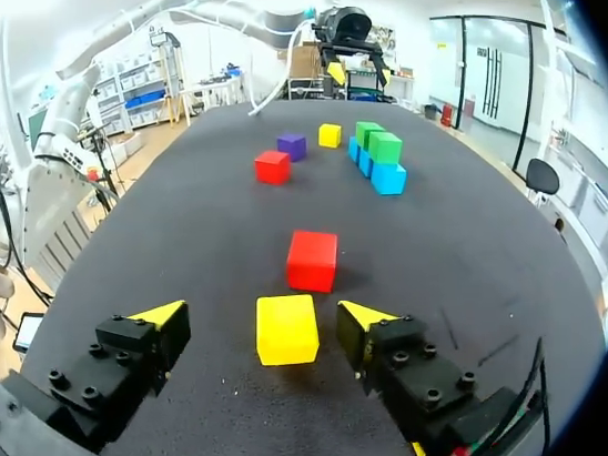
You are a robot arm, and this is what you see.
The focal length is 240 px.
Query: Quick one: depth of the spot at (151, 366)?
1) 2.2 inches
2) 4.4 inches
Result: 1
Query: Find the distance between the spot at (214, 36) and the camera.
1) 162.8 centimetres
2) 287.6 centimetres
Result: 2
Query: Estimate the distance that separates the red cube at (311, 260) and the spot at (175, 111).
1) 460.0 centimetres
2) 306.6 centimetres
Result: 1
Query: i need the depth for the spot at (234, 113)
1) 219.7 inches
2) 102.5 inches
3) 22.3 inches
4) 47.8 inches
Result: 3
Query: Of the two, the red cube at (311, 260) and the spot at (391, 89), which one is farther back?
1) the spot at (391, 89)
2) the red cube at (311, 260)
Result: 1
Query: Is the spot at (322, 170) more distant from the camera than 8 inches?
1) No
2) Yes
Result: 2
